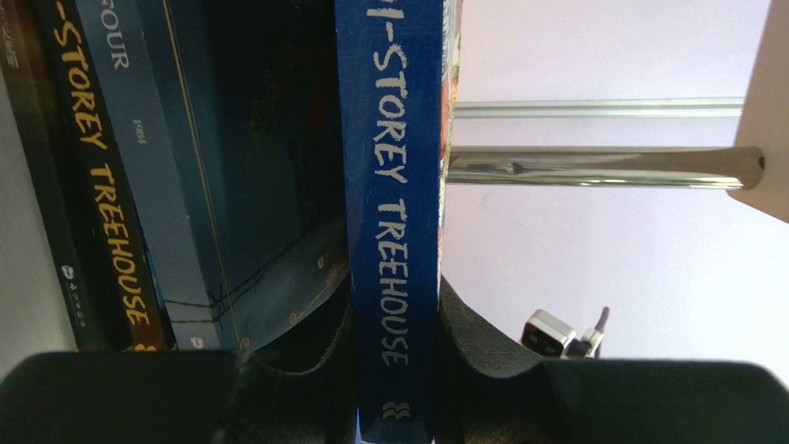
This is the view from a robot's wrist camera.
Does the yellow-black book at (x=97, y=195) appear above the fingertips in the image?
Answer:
yes
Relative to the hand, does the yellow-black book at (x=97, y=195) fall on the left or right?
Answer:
left
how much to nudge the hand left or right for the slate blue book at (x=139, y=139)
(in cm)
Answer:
6.3 centimeters left
